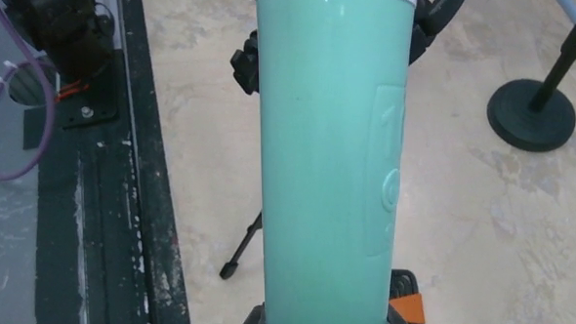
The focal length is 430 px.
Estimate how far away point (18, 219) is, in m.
0.475
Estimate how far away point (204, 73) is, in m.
0.583
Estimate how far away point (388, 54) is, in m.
0.088
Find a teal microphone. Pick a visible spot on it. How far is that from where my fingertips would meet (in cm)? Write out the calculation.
Where the fingertips would meet: at (327, 317), depth ≈ 14.6 cm
Teal microphone: at (333, 17), depth ≈ 8.2 cm
Ahead = object depth - fingertip depth = 8.2 - 14.6 = -6.4 cm
Right of the fingertips ≈ 0.2 cm
Down from the fingertips ≈ -7.4 cm
Total distance = √(ahead² + right² + down²) = √((-6.4)² + 0.2² + (-7.4)²) = 9.8 cm
